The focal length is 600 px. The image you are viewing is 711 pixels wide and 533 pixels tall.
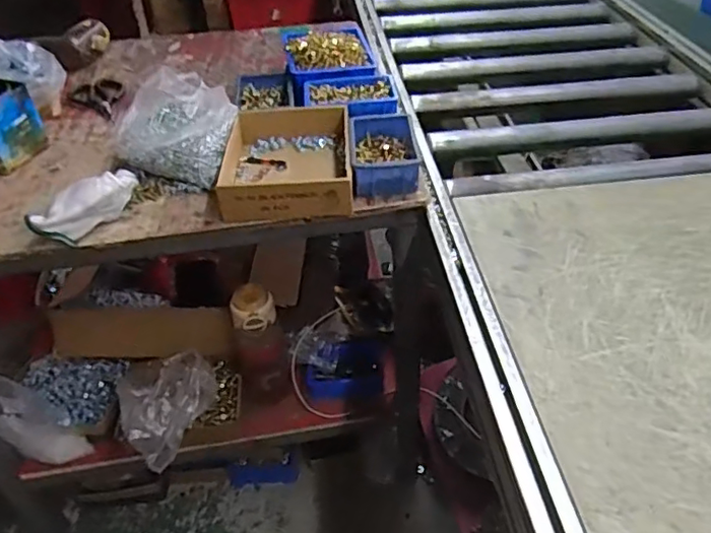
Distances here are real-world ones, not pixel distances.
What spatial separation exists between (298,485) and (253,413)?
271mm

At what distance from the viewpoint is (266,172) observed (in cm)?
88.7

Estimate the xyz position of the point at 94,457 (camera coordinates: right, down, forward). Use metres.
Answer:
(-0.473, 0.349, 1.127)

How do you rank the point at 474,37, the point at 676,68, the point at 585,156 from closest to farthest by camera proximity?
the point at 676,68 < the point at 474,37 < the point at 585,156

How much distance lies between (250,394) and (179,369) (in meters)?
0.161

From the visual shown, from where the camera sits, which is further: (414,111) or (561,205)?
(414,111)

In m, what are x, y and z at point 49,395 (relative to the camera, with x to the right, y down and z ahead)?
(-0.566, 0.240, 1.153)

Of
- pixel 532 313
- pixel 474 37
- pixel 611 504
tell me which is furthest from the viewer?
pixel 474 37

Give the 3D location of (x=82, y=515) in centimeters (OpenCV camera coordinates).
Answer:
(-57.8, 53.0, 131.7)

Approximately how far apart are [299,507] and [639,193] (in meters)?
0.933

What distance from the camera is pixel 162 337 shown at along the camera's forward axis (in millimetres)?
1178

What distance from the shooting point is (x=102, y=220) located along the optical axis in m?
0.784

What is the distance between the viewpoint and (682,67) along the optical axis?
1.255m

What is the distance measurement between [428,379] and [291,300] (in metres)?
0.338

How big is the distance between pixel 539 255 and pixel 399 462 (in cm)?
72.6

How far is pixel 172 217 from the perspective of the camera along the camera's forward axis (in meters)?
0.818

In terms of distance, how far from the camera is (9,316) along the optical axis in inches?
71.96

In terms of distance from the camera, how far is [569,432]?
0.556 metres

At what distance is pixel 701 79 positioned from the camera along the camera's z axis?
3.835 ft

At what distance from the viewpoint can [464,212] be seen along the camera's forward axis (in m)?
0.837

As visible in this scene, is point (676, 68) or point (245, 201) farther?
point (676, 68)

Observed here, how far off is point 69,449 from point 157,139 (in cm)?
63.2

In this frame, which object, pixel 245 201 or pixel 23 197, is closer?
pixel 245 201
